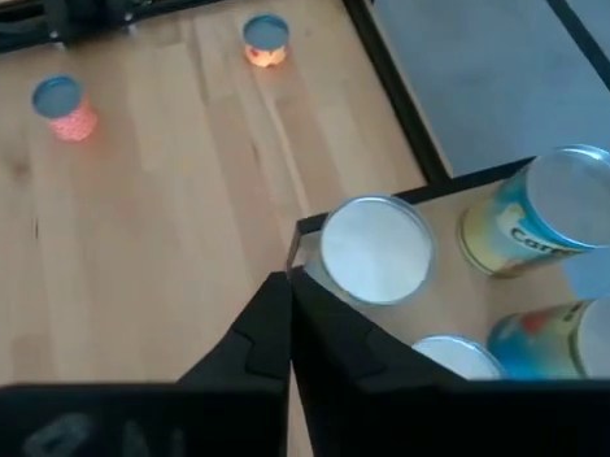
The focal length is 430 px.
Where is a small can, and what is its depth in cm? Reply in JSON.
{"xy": [266, 27], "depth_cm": 57.4}
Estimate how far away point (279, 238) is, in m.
0.507
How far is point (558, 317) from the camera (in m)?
0.252
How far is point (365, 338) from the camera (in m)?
0.071
